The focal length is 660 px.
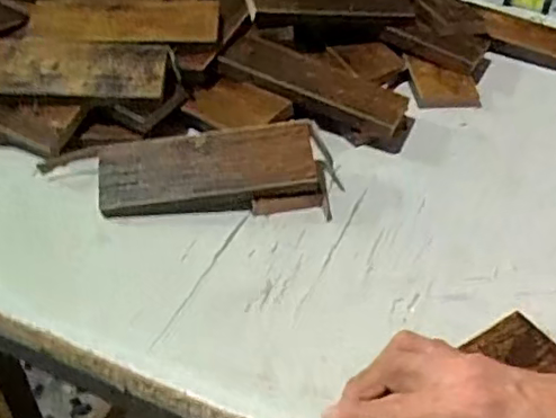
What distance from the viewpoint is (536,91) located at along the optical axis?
0.71 metres

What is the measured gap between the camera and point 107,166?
0.54 metres

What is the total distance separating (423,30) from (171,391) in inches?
18.31

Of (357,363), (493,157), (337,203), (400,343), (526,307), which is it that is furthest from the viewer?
(493,157)

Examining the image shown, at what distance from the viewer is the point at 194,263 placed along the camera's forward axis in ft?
1.66

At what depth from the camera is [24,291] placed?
1.570ft

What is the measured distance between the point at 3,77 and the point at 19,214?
130mm

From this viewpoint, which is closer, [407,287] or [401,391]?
[401,391]

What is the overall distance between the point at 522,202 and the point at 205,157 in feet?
0.91

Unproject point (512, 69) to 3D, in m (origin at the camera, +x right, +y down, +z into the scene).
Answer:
(0.252, -0.150, 0.725)

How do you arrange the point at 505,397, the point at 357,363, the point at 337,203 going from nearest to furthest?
1. the point at 505,397
2. the point at 357,363
3. the point at 337,203

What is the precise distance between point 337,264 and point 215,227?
10.0 cm

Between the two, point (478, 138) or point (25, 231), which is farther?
point (478, 138)

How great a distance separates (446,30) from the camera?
704 millimetres

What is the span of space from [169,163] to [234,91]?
10.8 centimetres

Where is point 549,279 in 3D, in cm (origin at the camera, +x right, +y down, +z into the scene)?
(20.6, 5.4, 50.9)

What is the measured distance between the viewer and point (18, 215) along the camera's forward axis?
1.783 ft

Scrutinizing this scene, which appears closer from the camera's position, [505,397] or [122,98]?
[505,397]

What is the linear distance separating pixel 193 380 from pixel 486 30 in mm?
510

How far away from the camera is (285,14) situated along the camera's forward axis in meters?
0.66

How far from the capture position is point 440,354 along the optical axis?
1.260 ft

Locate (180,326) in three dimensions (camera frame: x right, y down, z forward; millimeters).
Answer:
(-68, 82, 461)

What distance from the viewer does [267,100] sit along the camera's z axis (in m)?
0.60
